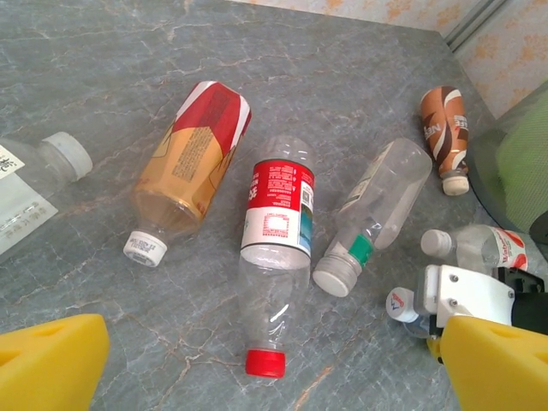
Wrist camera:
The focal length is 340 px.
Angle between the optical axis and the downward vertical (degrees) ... 34
